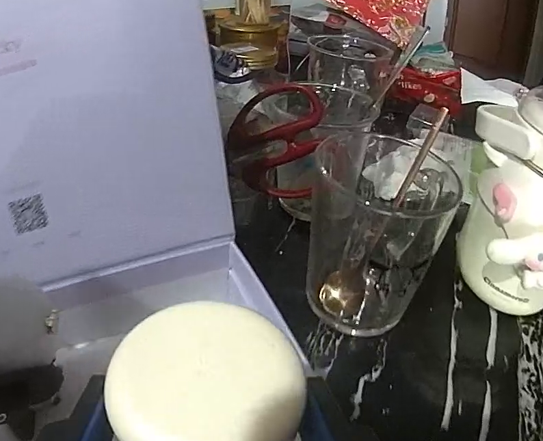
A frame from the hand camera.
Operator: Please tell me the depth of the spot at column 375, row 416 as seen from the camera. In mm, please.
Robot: 225mm from the camera.
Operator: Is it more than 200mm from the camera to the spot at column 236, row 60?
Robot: Yes
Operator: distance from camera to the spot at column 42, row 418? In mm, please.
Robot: About 199mm.
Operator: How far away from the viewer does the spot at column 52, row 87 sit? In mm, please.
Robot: It's roughly 183mm from the lens.
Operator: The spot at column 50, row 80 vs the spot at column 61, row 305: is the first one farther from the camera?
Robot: No
